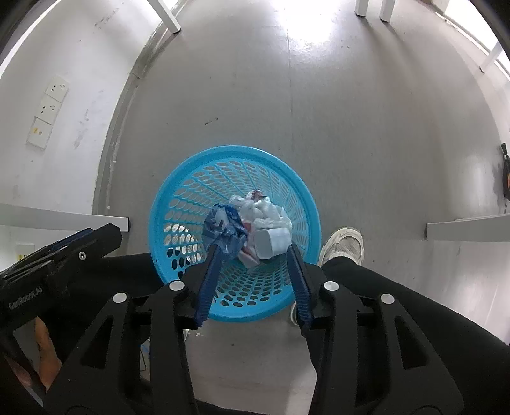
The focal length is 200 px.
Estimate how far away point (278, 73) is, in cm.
55.0
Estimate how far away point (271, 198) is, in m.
0.447
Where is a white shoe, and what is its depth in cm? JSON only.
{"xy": [346, 242], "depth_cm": 39.3}
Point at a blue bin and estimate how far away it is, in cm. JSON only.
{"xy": [216, 173], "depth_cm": 33.8}
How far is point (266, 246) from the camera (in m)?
0.378
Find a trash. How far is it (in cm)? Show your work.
Location: (222, 222)
Edges: (204, 220), (245, 242)
Apparent size = √((245 − 204)² + (242 − 220)²) = 47 px
Actual size ≈ 9.3 cm
Depth = focal length × actual size ÷ apparent size = 200 × 9.3 ÷ 47 = 39.6 cm
